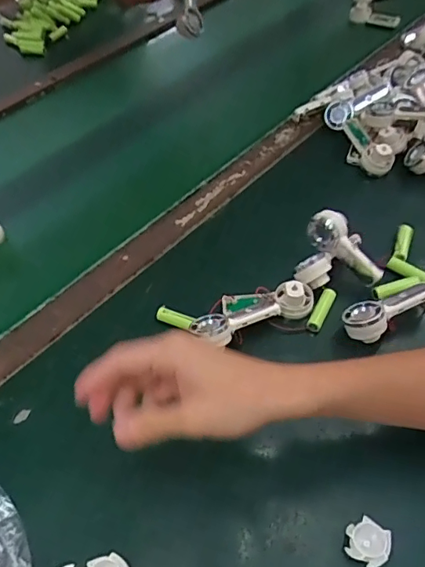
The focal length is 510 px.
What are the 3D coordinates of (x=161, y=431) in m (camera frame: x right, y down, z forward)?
(-0.034, 0.101, 0.343)

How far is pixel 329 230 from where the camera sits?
53.7 cm

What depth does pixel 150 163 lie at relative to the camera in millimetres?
737

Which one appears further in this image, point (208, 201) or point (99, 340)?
point (208, 201)

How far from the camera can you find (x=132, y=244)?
609 mm

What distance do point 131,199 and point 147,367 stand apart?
489 mm

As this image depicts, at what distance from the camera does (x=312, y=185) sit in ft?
2.38

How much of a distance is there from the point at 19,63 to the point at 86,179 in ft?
1.27

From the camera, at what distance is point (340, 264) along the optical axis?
54.7cm

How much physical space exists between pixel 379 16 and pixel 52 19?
0.65 meters

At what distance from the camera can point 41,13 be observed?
1045 millimetres

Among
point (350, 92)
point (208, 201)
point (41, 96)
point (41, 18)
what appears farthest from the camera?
point (41, 18)

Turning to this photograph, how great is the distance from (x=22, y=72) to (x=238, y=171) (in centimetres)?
53.3

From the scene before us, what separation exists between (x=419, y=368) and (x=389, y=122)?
422mm

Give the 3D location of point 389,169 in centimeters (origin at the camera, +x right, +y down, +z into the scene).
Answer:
(22.7, -14.6, 67.0)

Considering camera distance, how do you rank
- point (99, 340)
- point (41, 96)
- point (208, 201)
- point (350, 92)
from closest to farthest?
point (99, 340) → point (208, 201) → point (350, 92) → point (41, 96)

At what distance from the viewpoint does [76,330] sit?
1.684 feet

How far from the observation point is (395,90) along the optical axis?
729 mm

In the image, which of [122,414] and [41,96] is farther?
[41,96]

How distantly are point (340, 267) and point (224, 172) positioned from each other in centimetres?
23.6

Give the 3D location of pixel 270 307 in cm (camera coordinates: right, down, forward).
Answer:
(5.7, 2.4, 51.1)

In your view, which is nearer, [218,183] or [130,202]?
[218,183]

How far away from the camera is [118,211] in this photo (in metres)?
0.82
